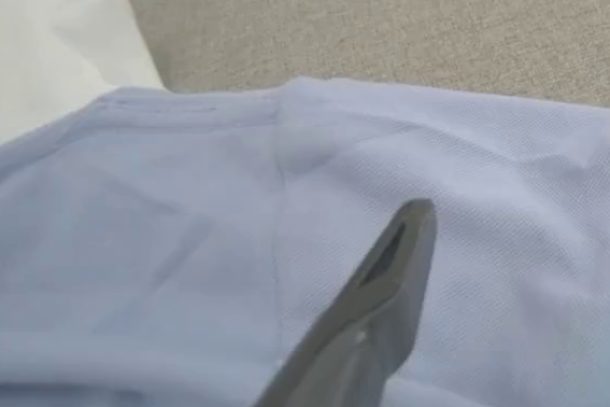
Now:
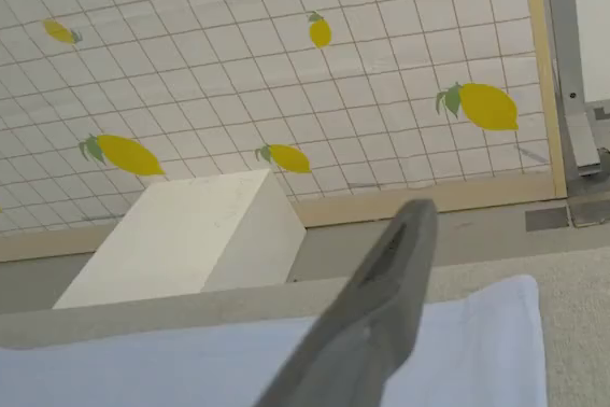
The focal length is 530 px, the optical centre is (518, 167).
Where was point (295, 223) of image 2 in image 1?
hidden
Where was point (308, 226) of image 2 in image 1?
hidden
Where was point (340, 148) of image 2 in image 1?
out of view
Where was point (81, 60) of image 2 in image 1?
out of view
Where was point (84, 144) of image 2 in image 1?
out of view
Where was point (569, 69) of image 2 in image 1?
out of view
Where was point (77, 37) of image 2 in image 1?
out of view
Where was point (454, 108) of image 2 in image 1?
out of view
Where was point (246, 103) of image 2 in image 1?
out of view
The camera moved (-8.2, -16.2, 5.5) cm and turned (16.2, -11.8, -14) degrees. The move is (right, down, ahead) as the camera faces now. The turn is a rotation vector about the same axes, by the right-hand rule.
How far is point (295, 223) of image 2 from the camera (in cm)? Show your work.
Match in image 1: hidden, so can't triangulate
Estimated depth ~ 92.6 cm
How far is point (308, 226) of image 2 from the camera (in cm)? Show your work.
Match in image 1: hidden, so can't triangulate
Estimated depth ~ 95.9 cm
